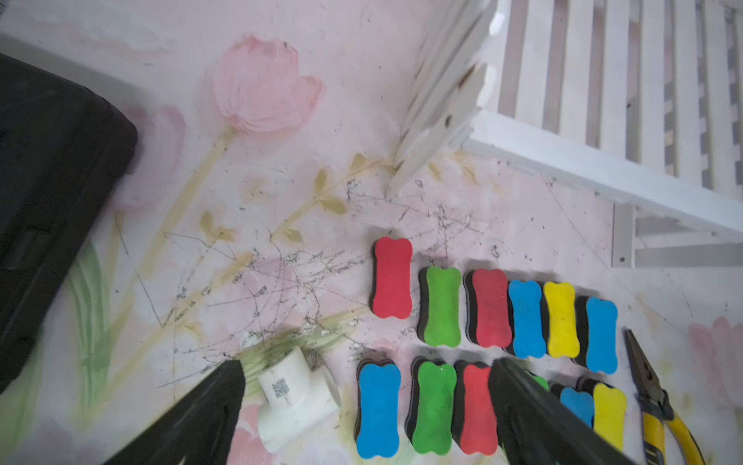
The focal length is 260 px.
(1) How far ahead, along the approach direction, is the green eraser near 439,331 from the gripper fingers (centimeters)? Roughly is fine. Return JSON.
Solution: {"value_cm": 12}
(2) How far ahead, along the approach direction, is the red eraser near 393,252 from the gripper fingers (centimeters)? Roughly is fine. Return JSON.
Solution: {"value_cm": 15}
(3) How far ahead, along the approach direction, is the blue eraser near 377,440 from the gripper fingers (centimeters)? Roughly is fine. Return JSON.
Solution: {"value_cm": 6}
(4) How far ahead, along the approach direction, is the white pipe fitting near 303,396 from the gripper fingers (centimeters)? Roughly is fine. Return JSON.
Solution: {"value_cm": 6}
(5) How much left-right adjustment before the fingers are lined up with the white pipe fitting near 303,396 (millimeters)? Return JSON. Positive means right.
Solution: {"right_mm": -50}
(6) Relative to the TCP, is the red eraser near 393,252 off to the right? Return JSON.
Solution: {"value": true}
